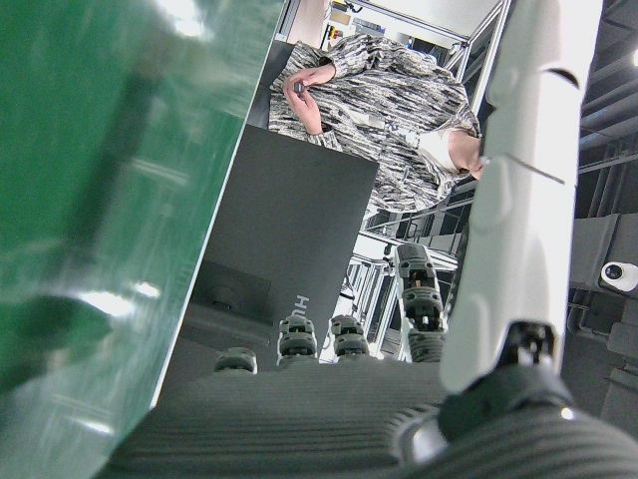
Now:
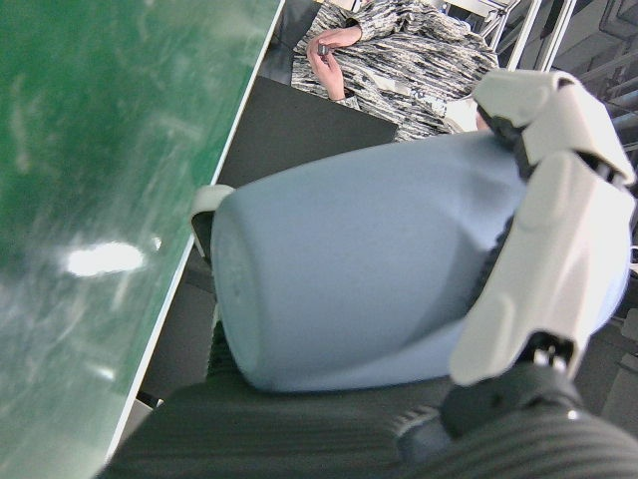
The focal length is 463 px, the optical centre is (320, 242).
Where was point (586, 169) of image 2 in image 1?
moved
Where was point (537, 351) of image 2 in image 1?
on the gripper
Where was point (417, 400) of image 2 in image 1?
on the gripper
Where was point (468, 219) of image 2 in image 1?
out of view
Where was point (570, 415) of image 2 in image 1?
on the gripper
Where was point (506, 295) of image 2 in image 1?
on the gripper
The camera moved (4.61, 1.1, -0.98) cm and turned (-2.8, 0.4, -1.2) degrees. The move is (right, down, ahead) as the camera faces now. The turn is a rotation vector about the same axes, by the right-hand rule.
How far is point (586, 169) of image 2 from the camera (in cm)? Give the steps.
In image 1: it moved, so can't triangulate
Estimated depth ≈ 8.2 cm
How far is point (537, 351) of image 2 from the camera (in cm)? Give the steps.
In image 1: it moves with the camera, so can't triangulate
Estimated depth ≈ 7.4 cm
